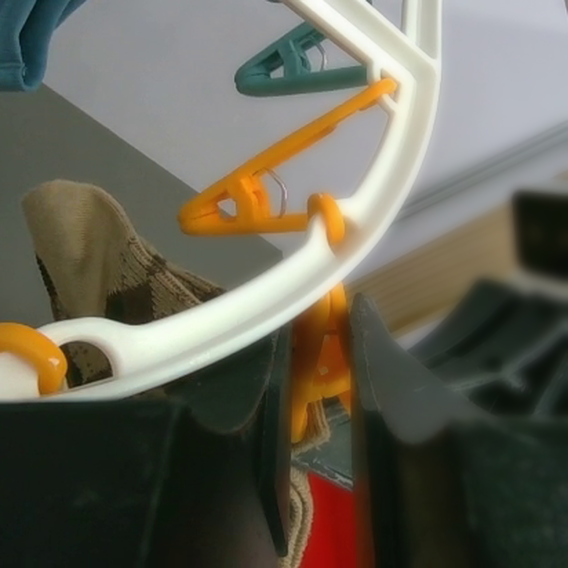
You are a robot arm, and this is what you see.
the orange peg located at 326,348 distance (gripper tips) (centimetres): 1.6
